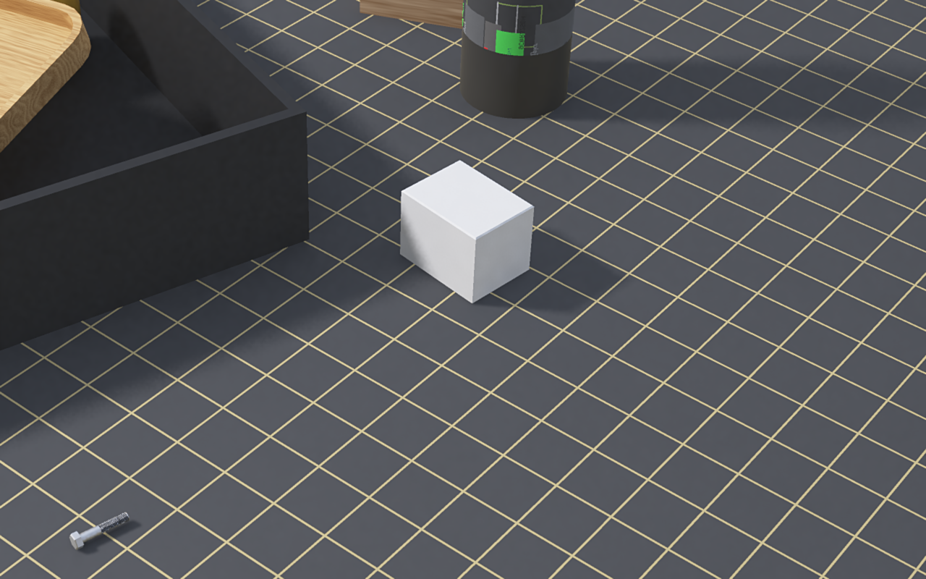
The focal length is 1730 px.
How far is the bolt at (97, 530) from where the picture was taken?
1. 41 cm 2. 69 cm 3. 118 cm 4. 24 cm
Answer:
2
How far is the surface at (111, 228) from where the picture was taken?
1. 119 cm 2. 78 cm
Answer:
2
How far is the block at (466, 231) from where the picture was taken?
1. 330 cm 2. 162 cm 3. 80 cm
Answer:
3
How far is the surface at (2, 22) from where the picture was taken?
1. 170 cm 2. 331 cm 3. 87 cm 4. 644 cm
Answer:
3
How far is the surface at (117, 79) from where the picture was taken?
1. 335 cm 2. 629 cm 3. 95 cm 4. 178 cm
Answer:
3
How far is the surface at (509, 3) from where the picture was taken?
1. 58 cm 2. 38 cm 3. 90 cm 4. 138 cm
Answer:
3
